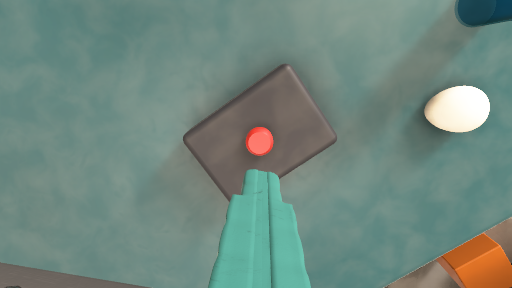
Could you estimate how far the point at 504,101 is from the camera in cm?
37.1

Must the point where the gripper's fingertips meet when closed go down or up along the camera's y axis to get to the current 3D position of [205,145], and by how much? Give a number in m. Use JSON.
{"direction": "up", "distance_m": 0.027}

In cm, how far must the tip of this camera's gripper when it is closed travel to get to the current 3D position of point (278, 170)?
13.9

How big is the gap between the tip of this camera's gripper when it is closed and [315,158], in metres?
0.20

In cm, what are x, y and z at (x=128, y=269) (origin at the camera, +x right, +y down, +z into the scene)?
(-17.2, 16.9, 43.4)

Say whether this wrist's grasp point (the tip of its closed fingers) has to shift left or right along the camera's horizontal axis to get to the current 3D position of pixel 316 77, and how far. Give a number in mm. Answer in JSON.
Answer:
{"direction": "right", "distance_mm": 67}

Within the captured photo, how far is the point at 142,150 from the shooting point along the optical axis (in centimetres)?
39.4

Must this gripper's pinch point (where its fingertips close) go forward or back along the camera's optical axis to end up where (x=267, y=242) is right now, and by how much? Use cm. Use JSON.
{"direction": "back", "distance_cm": 8.5}

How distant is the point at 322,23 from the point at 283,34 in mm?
44

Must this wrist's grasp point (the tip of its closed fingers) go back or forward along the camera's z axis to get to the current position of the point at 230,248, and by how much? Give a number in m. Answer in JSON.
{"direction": "back", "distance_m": 0.094}

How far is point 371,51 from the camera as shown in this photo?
361 millimetres

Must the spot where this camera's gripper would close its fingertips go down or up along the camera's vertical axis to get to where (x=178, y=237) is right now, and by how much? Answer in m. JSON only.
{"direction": "down", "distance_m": 0.094}

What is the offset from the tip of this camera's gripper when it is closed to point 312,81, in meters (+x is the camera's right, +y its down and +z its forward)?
(0.063, -0.100, 0.164)

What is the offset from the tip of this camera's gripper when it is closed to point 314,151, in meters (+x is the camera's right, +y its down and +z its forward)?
(0.060, -0.020, 0.132)

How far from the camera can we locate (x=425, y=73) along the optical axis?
1.199 ft

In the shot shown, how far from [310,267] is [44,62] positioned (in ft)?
1.35

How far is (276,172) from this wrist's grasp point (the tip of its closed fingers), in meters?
0.14

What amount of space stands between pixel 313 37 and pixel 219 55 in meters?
0.11

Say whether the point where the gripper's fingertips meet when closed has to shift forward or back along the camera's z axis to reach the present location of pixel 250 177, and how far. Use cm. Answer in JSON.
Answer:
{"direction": "back", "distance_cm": 2.0}

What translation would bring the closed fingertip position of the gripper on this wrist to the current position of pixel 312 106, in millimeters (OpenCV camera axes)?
(56, -67, 121)
